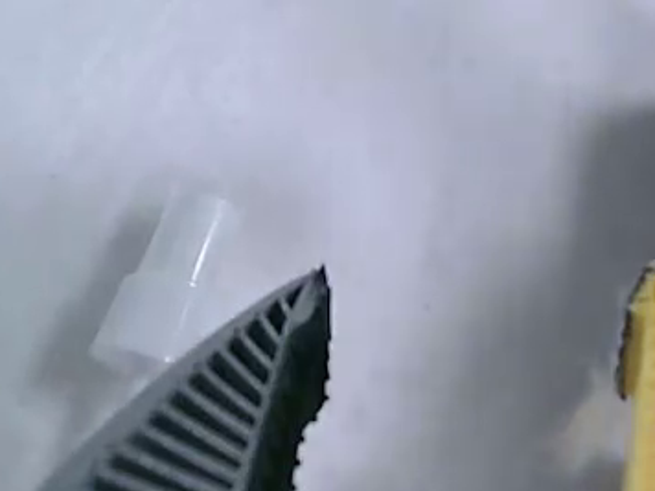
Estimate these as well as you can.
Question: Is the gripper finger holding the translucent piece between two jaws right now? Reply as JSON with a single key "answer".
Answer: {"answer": "no"}

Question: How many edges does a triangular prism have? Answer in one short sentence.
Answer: A triangular prism has nine edges.

Question: Camera-to-point at 271,166 range? Spell it out.
Answer: two hundred thirteen millimetres

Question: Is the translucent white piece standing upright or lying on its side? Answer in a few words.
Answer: Lying on its side

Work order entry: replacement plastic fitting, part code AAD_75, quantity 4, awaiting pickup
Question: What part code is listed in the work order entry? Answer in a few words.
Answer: AAD_75

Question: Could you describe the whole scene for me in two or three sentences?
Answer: A translucent white plastic piece with a narrower end and a wider end rests on a pale, blurry surface. A dark grey ribbed gripper finger reaches up from the bottom of the view, and part of something yellow with a dark edge shows at the right. Soft shadows fall across the surface.

Question: the small translucent white cap @ 166,282 further from lens than the point at 501,30
Reply YES or NO.
Answer: NO

